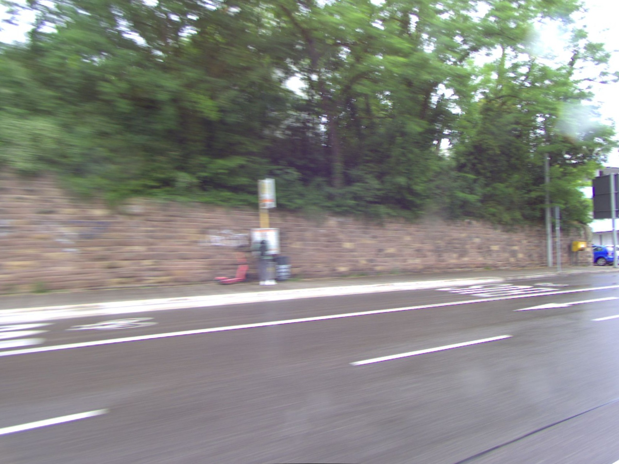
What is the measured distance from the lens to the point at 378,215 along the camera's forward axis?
1610 cm

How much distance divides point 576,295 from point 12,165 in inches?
621

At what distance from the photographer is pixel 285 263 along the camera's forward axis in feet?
44.8

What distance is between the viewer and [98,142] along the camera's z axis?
11400 mm

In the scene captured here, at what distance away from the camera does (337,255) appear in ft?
49.7

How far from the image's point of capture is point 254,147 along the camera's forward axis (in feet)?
45.3

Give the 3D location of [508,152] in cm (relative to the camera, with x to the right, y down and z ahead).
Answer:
(994, -380, 1883)

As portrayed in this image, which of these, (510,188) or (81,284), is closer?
(81,284)

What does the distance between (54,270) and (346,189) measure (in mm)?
10118

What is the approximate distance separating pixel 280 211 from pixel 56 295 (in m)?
7.16

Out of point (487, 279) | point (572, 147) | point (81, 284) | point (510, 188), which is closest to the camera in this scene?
point (81, 284)

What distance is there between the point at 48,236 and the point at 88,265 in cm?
124

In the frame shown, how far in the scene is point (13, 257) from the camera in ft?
33.4

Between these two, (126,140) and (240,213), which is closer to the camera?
(126,140)

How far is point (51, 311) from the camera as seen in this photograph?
332 inches

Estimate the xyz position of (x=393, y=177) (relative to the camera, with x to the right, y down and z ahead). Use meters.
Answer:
(3.46, -2.15, 15.56)

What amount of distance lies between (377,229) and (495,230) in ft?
26.2

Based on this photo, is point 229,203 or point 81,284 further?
point 229,203

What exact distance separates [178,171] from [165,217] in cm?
165

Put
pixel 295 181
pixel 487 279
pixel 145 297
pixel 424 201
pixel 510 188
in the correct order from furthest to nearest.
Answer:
pixel 510 188 → pixel 424 201 → pixel 487 279 → pixel 295 181 → pixel 145 297

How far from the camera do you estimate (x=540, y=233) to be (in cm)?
2222

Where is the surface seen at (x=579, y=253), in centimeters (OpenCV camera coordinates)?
(1746, 130, 2429)

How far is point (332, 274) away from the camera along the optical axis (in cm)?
1493
